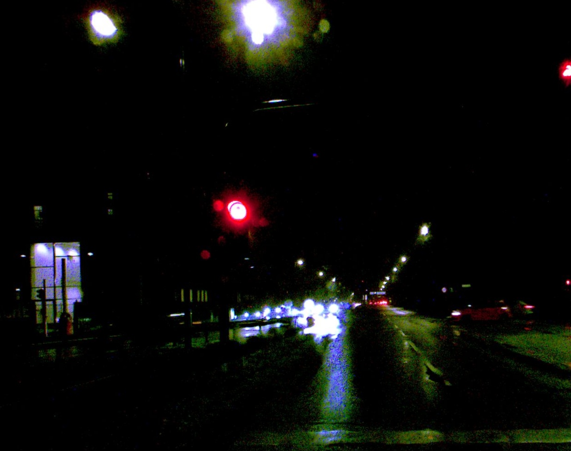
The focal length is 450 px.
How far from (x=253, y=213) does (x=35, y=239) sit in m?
45.0

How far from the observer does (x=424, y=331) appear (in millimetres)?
20114

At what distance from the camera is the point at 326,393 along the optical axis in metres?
7.39

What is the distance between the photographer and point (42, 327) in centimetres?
2970

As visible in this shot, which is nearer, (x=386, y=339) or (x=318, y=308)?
(x=386, y=339)

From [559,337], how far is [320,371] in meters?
11.0

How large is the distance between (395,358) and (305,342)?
148 inches

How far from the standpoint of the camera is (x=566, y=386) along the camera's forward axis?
6755 mm

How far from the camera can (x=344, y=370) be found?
9.82 meters

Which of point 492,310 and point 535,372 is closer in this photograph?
point 535,372

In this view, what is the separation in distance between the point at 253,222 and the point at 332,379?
3.47 meters

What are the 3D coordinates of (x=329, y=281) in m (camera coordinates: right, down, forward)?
(4.25, 5.08, 41.82)

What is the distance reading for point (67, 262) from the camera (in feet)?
104

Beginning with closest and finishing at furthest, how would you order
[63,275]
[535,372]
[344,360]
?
1. [535,372]
2. [344,360]
3. [63,275]

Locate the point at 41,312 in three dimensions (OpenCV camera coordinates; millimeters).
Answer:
(-17536, 6540, 36345)

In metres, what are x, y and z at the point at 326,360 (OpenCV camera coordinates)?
(1.09, 3.49, 11.43)

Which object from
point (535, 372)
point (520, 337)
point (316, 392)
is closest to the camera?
point (316, 392)

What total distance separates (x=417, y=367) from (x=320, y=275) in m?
32.3

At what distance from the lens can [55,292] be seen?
1229 inches

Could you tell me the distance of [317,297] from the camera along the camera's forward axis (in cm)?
4177

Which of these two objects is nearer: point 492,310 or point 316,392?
point 316,392

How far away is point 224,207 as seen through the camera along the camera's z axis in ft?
30.9

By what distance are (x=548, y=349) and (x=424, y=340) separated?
16.9 ft
